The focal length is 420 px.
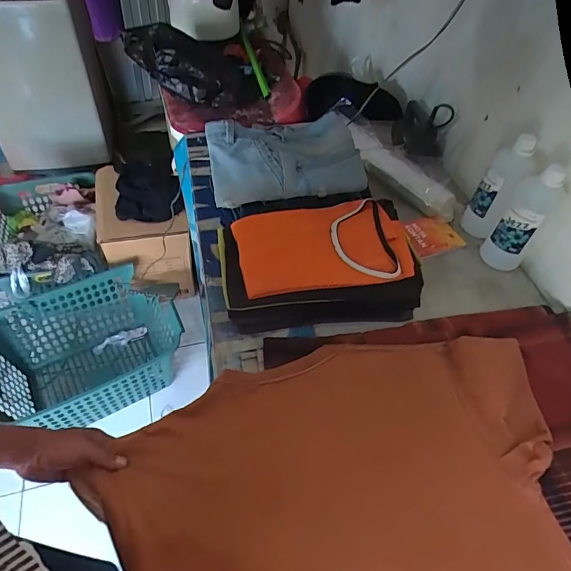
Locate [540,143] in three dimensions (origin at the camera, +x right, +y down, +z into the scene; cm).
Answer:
(51.6, -28.6, 86.2)

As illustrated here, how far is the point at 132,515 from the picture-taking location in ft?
1.813

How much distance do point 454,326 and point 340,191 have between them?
1.089 ft

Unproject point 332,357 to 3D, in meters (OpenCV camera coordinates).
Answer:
(0.078, 0.120, 0.709)

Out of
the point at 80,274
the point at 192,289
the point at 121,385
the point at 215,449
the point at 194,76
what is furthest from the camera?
the point at 192,289

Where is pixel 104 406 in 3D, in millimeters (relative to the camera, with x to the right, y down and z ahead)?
(-551, 369, 1291)

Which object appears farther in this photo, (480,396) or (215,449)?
(480,396)

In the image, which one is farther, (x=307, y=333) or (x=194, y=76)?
(x=194, y=76)

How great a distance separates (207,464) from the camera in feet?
1.977

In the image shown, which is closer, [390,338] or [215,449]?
[215,449]

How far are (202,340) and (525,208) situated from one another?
1191mm

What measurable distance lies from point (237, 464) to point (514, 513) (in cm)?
38.2

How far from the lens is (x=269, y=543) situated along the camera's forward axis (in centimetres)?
55.7

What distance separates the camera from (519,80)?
87.6cm

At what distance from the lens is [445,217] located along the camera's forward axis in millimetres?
981

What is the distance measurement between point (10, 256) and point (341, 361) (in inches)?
48.89

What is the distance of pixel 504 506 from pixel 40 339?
143.1 centimetres

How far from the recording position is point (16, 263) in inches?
54.69

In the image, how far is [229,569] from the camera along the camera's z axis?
534 mm

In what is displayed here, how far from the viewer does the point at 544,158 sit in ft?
2.780

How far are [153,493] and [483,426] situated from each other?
49.1 cm

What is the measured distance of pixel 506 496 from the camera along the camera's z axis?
59.3 centimetres

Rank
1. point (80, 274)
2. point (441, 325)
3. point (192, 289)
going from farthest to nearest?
point (192, 289), point (80, 274), point (441, 325)
